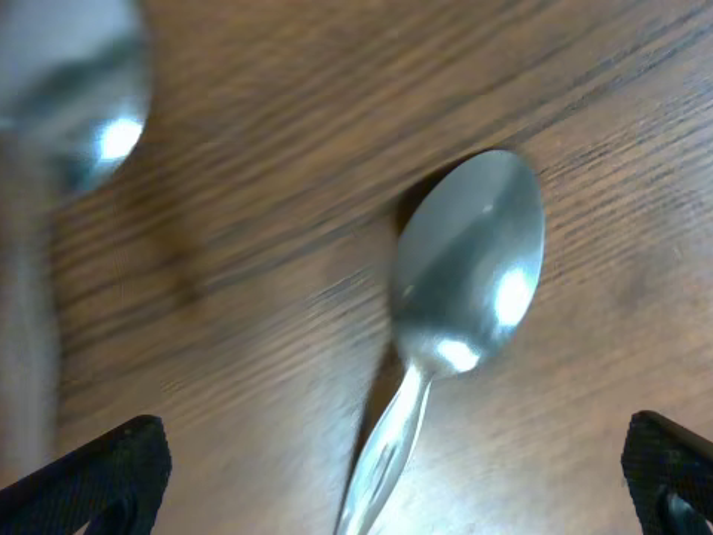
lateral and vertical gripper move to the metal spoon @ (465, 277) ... 1.4 centimeters right, 2.9 centimeters up.
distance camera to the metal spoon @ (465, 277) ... 9.5 centimeters.
